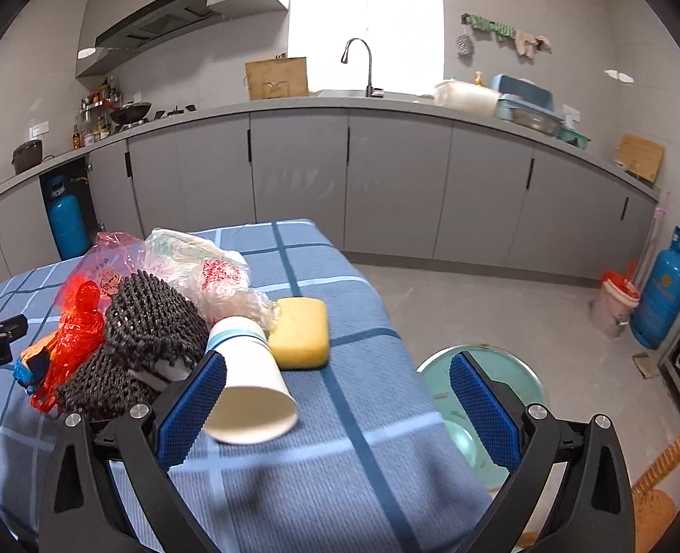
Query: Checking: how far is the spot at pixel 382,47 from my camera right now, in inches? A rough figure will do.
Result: 47 inches.
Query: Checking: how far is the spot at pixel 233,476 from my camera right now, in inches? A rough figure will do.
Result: 5 inches.
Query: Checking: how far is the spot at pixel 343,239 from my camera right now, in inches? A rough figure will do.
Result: 50 inches.
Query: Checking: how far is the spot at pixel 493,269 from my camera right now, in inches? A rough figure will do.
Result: 49 inches.
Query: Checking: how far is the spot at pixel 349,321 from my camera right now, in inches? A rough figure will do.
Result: 11 inches.
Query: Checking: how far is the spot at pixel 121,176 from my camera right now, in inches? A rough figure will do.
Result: 46 inches.
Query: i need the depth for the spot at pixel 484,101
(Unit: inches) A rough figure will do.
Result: 34 inches.
